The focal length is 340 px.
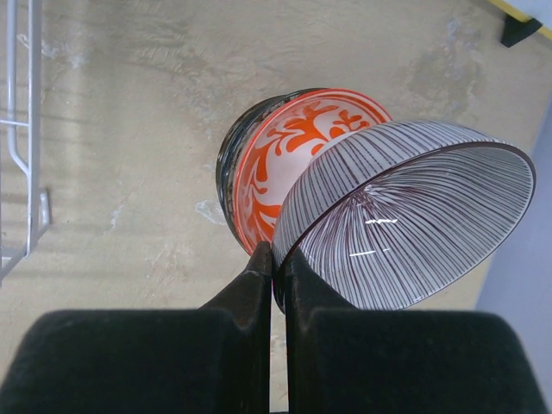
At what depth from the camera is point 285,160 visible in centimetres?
22.1

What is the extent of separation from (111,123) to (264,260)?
0.699ft

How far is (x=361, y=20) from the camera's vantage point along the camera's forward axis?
0.958 feet

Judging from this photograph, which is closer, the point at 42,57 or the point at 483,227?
the point at 483,227

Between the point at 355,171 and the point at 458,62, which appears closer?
the point at 355,171

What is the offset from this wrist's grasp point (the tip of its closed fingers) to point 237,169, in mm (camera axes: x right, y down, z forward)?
(-23, -39, 34)

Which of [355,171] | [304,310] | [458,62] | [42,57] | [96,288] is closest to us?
[304,310]

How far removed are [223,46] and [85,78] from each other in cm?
10.7

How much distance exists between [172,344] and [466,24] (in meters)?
0.392

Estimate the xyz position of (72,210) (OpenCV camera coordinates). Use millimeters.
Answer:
(-172, -1, 275)

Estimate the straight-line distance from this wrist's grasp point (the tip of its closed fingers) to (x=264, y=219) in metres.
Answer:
0.064

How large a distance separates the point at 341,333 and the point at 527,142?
18.00 inches

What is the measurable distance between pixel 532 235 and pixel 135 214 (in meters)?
0.453

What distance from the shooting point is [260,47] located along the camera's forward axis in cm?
27.6

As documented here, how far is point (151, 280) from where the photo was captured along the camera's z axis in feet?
1.022

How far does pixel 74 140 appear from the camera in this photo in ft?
0.853

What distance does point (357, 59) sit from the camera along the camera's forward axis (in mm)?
301

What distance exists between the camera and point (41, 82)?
0.243m

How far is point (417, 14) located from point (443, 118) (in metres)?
0.103

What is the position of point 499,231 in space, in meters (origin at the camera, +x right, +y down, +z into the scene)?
(0.102, 0.009, 0.156)

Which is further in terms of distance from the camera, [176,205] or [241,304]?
[176,205]

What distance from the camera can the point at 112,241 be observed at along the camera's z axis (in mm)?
291

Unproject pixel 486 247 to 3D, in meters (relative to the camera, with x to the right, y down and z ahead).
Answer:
(0.099, 0.018, 0.162)

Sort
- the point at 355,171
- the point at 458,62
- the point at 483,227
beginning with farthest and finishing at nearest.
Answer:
the point at 458,62 → the point at 483,227 → the point at 355,171

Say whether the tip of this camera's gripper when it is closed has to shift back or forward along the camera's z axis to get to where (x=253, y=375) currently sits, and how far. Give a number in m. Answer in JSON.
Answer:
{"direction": "back", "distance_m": 0.092}

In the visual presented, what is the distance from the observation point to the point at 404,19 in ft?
0.990

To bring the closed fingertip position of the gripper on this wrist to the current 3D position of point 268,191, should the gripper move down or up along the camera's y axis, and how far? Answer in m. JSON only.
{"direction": "up", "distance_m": 0.029}
